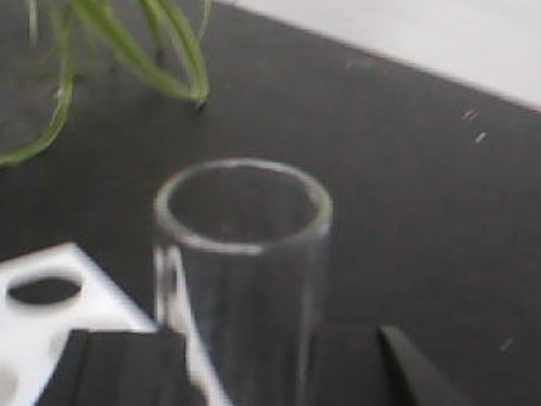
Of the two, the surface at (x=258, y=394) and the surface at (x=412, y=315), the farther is the surface at (x=412, y=315).
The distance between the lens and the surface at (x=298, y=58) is 765 mm.
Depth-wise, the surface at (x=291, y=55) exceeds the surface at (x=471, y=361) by 370 mm.
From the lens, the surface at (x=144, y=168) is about 556 mm away.
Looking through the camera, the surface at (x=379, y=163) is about 585 mm away.
